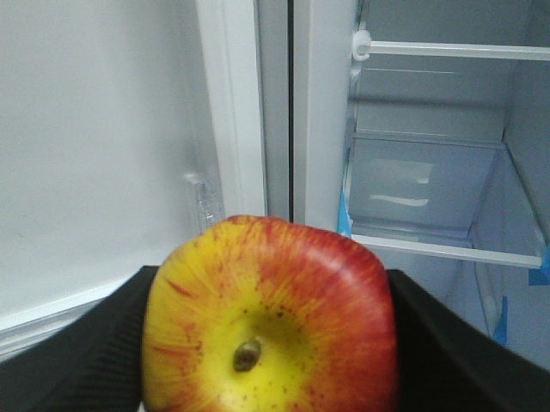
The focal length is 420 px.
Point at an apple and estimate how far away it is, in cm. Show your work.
Location: (270, 313)
Edges: (146, 313), (393, 313)
Apparent size = 393 - 146 = 247 px
True size: about 5.1 cm
Depth = focal length * true size / apparent size = 420 * 5.1 / 247 = 8.7 cm
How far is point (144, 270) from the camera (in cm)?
10.5
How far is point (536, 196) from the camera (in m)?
0.701
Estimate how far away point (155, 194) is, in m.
0.288
